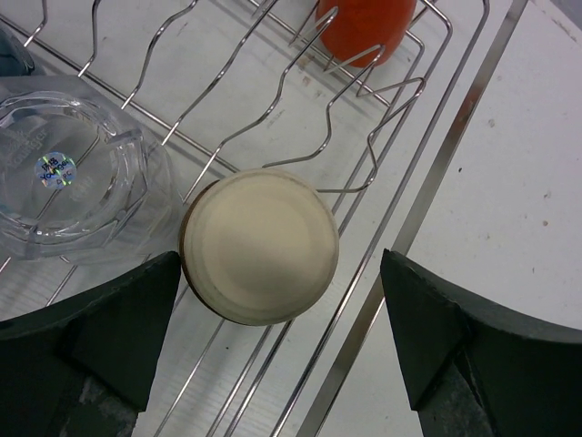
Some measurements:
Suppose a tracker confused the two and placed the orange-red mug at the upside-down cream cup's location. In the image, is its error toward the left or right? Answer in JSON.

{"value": "left"}

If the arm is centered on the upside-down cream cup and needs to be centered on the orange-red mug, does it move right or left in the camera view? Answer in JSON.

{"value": "right"}

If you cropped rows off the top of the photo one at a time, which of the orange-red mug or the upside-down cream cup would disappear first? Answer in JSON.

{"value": "the orange-red mug"}

